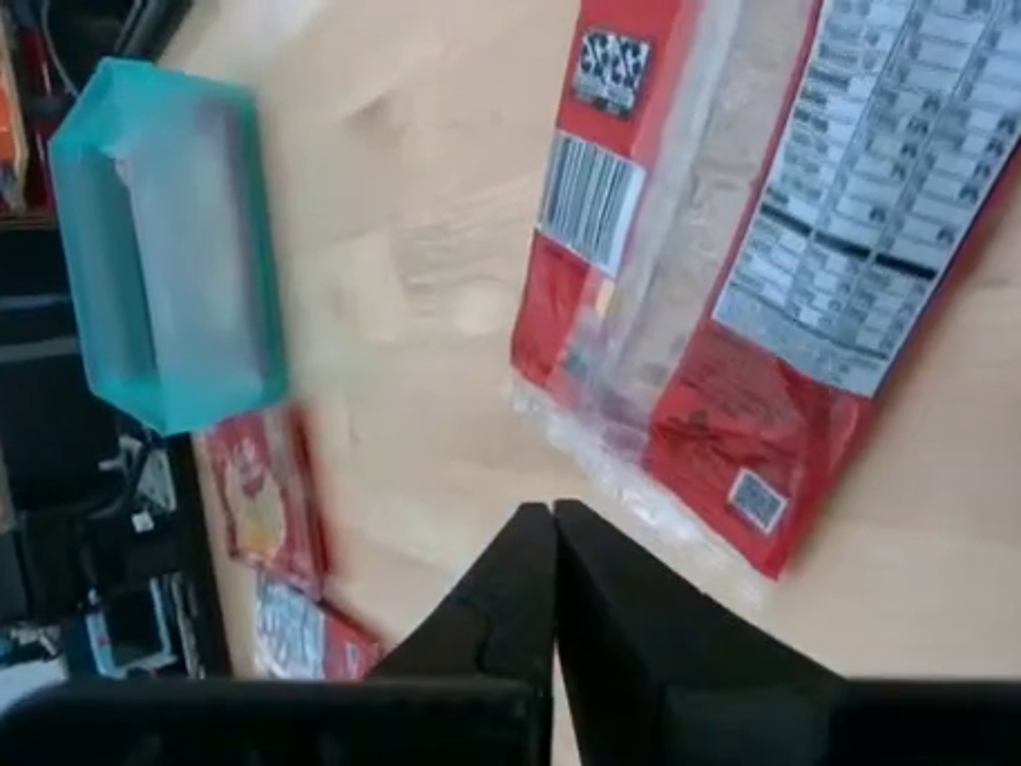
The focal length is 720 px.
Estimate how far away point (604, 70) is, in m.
0.182
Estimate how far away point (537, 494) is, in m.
0.241
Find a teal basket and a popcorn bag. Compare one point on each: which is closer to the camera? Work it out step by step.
Teal basket: at (155, 164), depth ~ 35.2 cm
Popcorn bag: at (792, 132), depth ~ 14.8 cm
Depths: 14.8 < 35.2
Closer: popcorn bag
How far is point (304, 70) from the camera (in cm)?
32.2
